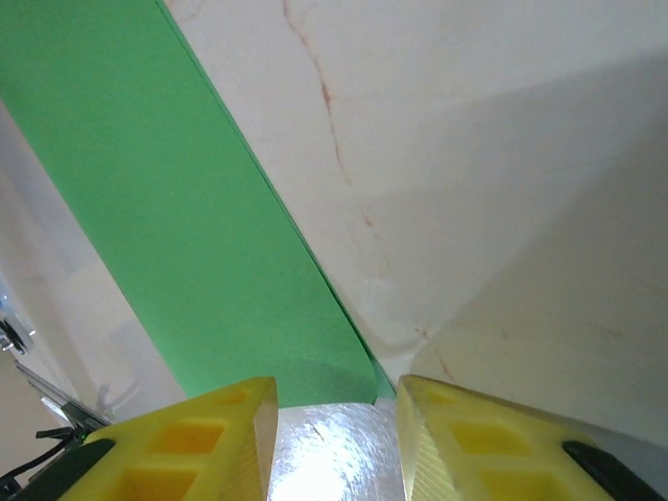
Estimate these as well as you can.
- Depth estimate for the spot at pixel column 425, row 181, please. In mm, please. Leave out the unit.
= 64
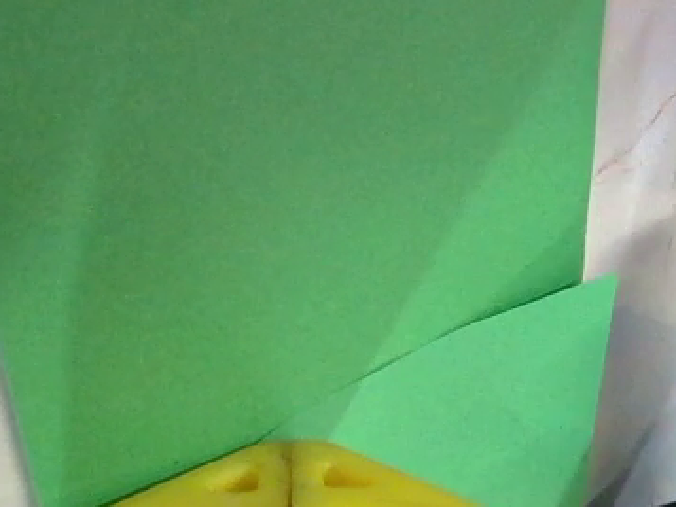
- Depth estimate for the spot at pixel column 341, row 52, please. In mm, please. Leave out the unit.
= 86
